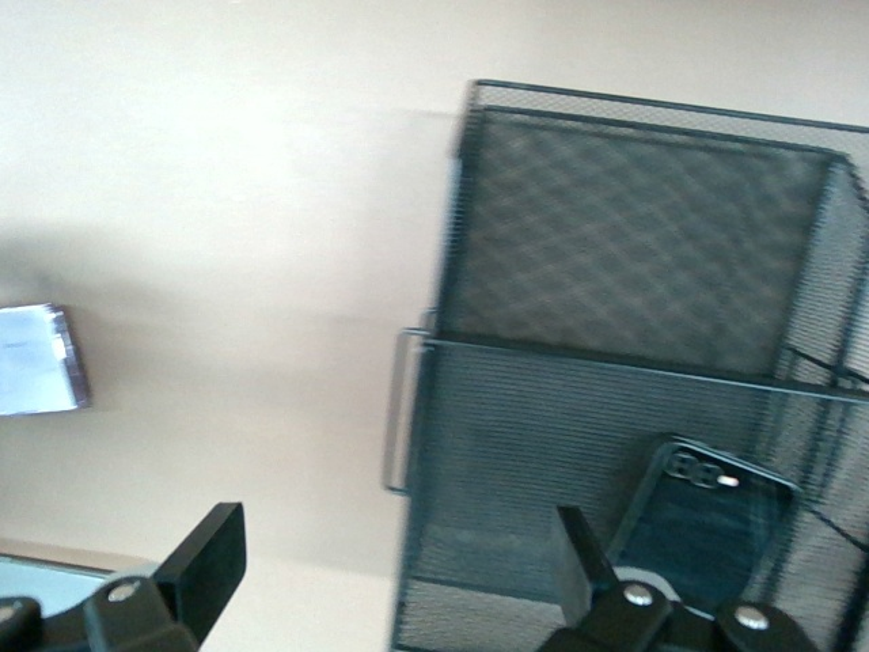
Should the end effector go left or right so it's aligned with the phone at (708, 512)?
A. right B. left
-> A. right
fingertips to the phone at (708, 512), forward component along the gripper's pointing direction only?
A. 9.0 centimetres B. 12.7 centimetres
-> A. 9.0 centimetres
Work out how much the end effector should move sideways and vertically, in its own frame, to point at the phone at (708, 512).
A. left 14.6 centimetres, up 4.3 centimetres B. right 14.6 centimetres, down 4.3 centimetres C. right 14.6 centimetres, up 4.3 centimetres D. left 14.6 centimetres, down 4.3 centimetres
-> B. right 14.6 centimetres, down 4.3 centimetres
